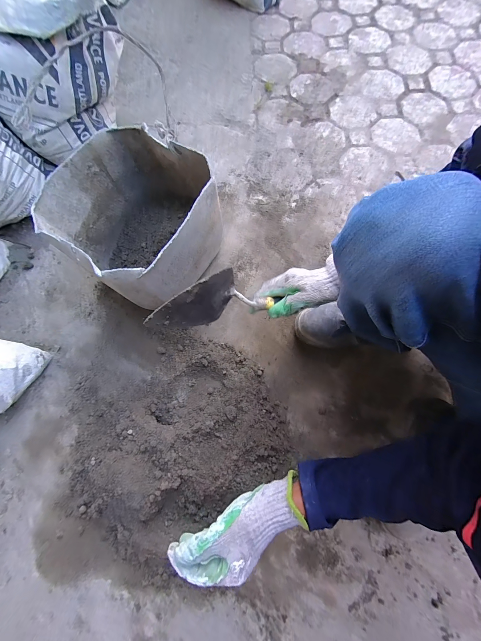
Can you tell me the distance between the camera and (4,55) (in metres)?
0.507

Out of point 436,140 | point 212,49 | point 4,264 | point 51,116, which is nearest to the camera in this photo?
point 51,116

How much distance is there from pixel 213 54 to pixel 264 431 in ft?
3.911

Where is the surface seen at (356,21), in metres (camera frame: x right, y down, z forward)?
(0.413, -1.062, 0.878)

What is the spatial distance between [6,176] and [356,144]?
3.027 ft

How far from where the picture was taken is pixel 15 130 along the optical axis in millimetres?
581

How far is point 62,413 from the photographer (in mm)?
561

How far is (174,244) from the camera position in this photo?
0.415 m

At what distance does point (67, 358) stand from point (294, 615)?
697 millimetres

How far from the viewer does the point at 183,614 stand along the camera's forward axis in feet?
1.512

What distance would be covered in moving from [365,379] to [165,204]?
637 millimetres

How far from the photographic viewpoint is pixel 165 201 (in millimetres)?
625

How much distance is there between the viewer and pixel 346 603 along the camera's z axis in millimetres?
458

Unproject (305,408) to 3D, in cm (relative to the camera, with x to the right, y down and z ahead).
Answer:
(14.2, 19.3, 54.1)

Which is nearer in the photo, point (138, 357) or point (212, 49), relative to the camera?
point (138, 357)

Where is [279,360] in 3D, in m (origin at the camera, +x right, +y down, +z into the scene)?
(0.089, 0.091, 0.562)

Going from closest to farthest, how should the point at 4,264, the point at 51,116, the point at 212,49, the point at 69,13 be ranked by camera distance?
the point at 69,13
the point at 51,116
the point at 4,264
the point at 212,49

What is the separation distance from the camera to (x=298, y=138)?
2.434ft

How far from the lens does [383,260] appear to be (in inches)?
7.62

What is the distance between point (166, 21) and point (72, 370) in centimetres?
128.9

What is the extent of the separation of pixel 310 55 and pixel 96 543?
1487 mm

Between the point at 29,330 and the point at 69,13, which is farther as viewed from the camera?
the point at 29,330

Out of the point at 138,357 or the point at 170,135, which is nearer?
the point at 170,135
